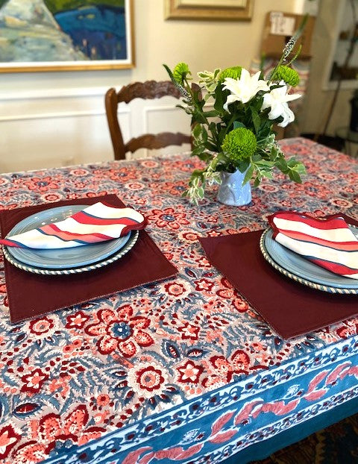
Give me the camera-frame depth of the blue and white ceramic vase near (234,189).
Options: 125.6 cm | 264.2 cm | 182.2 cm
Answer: 125.6 cm
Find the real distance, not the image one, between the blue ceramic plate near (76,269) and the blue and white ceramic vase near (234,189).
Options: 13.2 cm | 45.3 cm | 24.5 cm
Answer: 45.3 cm
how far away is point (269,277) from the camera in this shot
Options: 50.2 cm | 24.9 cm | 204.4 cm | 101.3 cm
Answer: 101.3 cm
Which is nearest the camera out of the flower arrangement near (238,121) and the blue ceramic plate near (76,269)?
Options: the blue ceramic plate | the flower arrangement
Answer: the blue ceramic plate
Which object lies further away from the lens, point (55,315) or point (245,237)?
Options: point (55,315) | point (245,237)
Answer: point (245,237)
